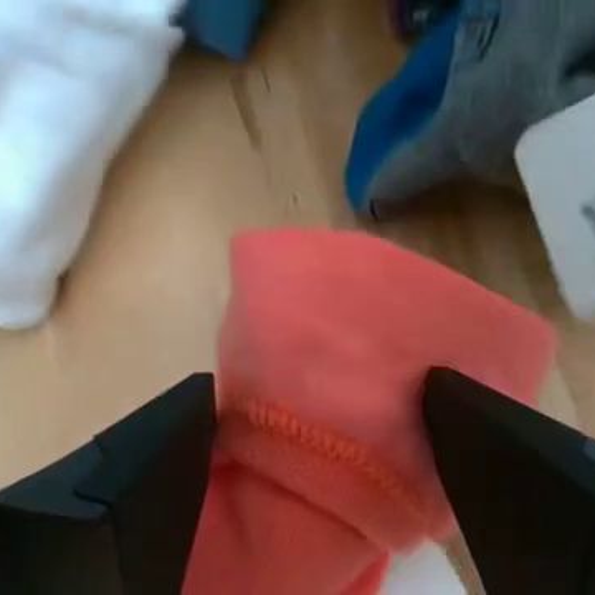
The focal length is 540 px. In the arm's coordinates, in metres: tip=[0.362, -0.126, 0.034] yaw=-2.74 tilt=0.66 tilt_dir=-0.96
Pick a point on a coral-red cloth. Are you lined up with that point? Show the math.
Coral-red cloth: pixel (324, 366)
Where the gripper would land if lowered vertically: (328, 396)
Gap right in the image: about 0.000 m
Gap up in the image: about 0.004 m
Image right, in the arm's axes = (cos(yaw), sin(yaw)) = (cos(-2.74), sin(-2.74)) = (-0.920, -0.391)
Image up, in the arm's axes = (-sin(yaw), cos(yaw)) = (0.391, -0.920)
Move = gap right * image right + gap up * image up = 0.000 * (-0.920, -0.391) + 0.004 * (0.391, -0.920) = (0.002, -0.004) m
New position = tip + move = (0.362, -0.126) + (0.002, -0.004) = (0.364, -0.130) m
Distance to move = sqrt(0.002^2 + (-0.004)^2) = 0.004 m
Lined up (within 0.02 m)? 0.004 < 0.02, so yes
